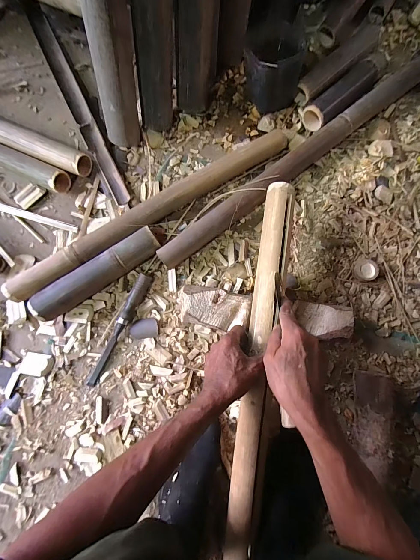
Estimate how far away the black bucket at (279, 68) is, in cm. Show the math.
Edge pixels: (282, 21), (261, 114)
Physical span ≈ 22.1 cm
Span in pixels = sqrt((282 - 261)^2 + (114 - 21)^2) = 95 px
Focal length ≈ 260 px
Distance from the camera = focal length * physical span / span in pixels = 260 * 22.1 / 95 = 60.5 cm
